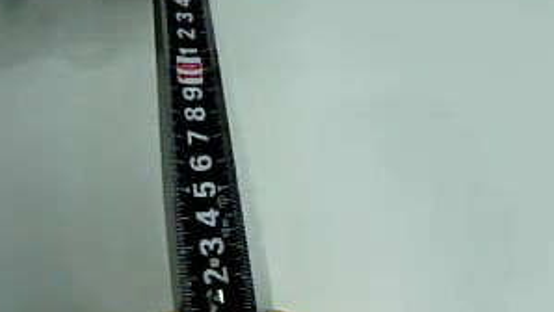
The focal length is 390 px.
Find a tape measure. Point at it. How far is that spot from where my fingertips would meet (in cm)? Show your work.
Where the fingertips would meet: pixel (236, 297), depth ≈ 12.5 cm
Tape measure: pixel (214, 283), depth ≈ 10.9 cm
Ahead = object depth - fingertip depth = 10.9 - 12.5 = -1.6 cm
Right of the fingertips ≈ -0.7 cm
Down from the fingertips ≈ -1.3 cm
Distance = √(ahead² + right² + down²) = √((-1.6)² + (-0.7)² + (-1.3)²) = 2.2 cm
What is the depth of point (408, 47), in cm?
16.5
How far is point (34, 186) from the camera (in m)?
0.15
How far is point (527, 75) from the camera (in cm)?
15.6
